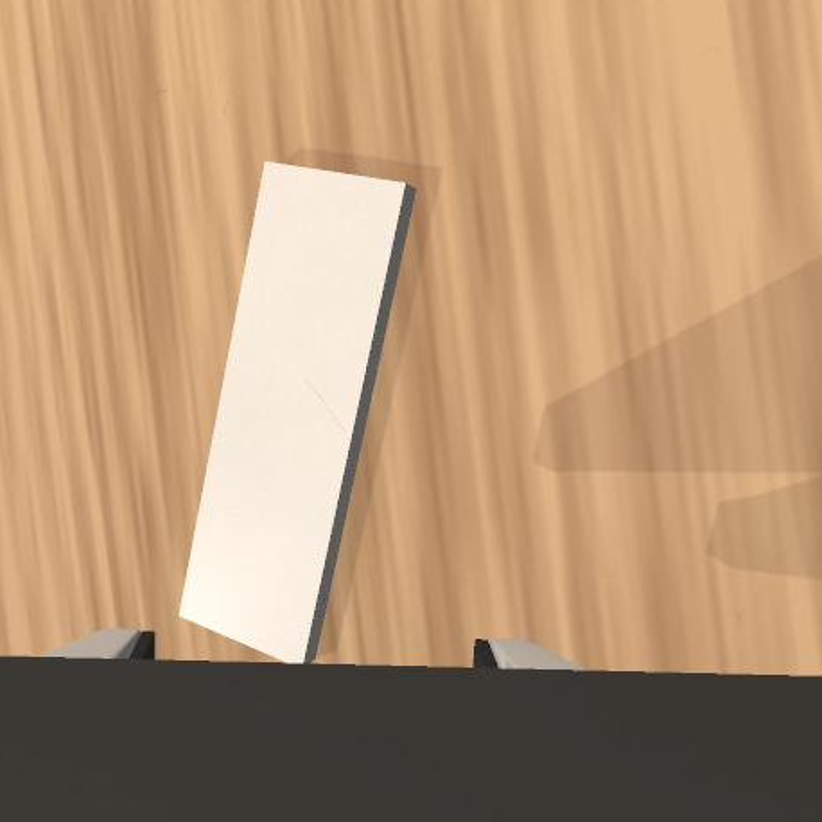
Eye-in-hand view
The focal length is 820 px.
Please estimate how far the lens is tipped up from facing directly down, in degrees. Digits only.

20

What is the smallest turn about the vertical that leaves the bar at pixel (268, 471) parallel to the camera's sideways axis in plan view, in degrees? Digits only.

77

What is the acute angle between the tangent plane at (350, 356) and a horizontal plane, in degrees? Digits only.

0

